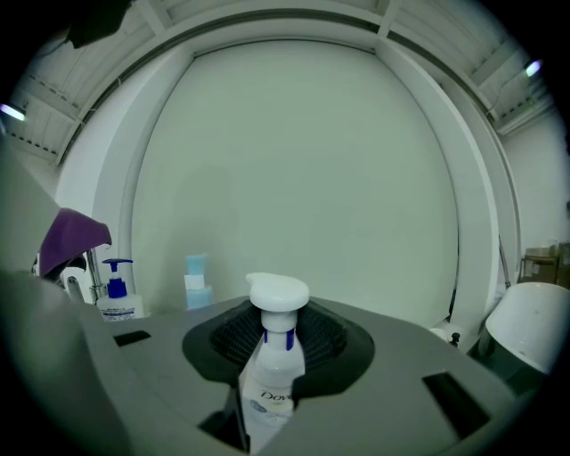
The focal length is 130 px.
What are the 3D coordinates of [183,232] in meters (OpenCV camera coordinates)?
(-0.334, 0.006, 0.389)

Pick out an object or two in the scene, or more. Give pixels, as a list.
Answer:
- white Dove pump bottle (272, 375)

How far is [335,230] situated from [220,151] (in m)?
0.424

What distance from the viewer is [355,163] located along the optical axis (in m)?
0.325

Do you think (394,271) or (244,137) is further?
(244,137)

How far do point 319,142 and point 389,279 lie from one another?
0.437 metres

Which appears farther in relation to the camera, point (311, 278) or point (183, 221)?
point (183, 221)

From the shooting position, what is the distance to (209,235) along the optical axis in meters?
0.378

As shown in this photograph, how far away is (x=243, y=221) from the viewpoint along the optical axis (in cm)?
36.3

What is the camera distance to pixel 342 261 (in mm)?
331

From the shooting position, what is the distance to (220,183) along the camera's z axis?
37.3cm

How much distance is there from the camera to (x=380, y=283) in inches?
12.33

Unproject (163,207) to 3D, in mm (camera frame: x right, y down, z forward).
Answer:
(-439, -82, 394)

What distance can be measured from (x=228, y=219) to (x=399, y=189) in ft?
1.638

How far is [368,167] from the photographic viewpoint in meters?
0.318

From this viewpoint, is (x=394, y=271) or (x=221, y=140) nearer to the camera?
(x=394, y=271)

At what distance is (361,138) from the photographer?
1.048 feet

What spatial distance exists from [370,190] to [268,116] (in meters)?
0.393
